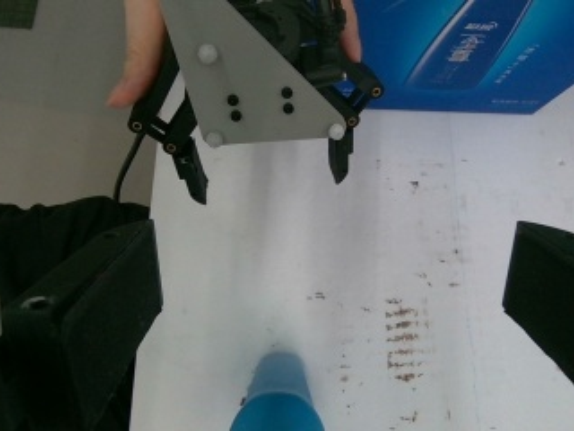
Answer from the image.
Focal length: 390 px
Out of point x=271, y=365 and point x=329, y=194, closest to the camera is point x=271, y=365.
